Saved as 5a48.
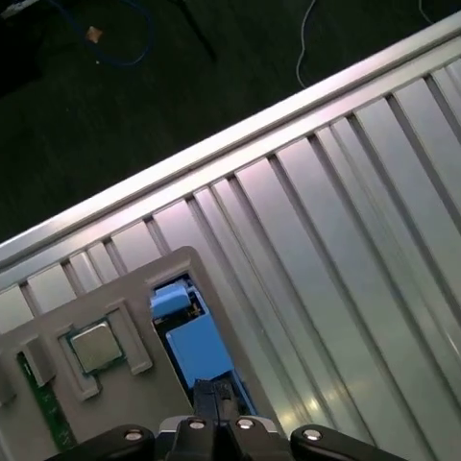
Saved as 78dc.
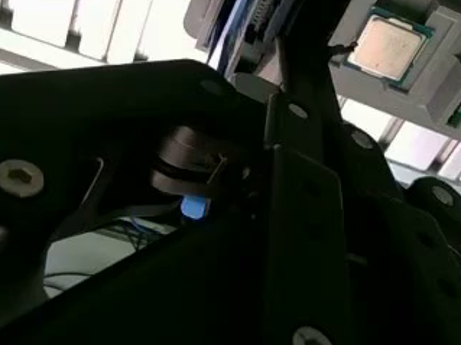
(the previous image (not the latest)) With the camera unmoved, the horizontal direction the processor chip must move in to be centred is right.
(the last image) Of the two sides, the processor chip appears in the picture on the right.
